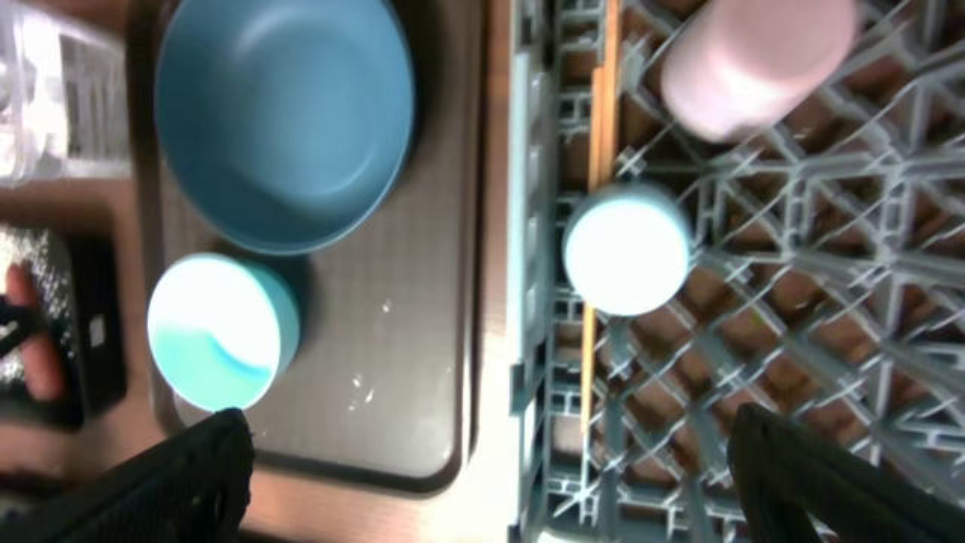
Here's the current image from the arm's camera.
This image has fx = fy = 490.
What's the remaining forward stroke to the light-blue cup at column 626, row 249? In cm, please.
about 14.1 centimeters
Find the depth of the pink cup at column 762, row 62. In cm, please.
about 20.6 centimeters
The pink cup at column 762, row 62 sideways from the fingers: how far? In cm, please.
12.0 centimeters to the right
How far do I shift left or right to line up with the light-blue cup at column 626, row 249? In cm, please.
6.9 centimeters to the right
